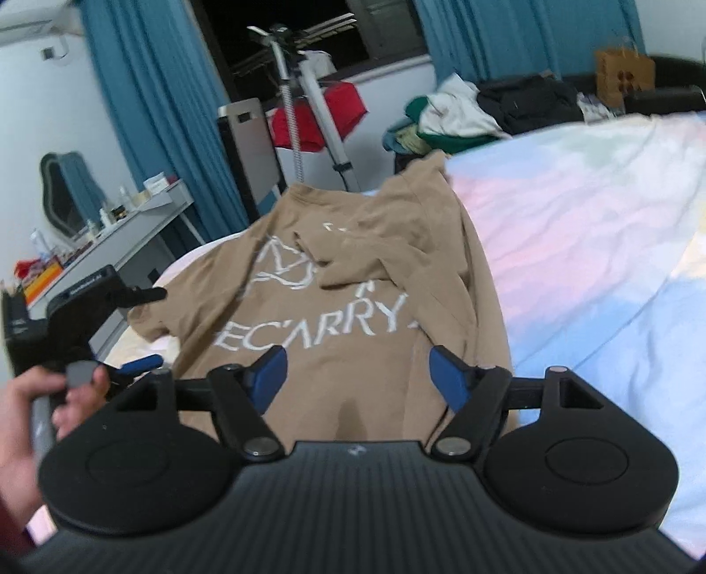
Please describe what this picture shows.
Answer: A brown garment with white lettering lies on a pastel-coloured bed in front of a black gripper, with a hand holding a similar device at the left and a dressing table, curtains and piled clothes in the background.
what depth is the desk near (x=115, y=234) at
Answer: 1.149 meters
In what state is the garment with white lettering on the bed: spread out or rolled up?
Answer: Spread out
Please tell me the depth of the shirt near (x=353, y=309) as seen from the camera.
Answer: 0.322 meters
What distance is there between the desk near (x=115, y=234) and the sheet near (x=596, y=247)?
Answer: 1.594 meters
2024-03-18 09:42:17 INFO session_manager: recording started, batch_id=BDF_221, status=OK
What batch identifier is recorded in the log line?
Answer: BDF_221
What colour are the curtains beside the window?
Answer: Blue
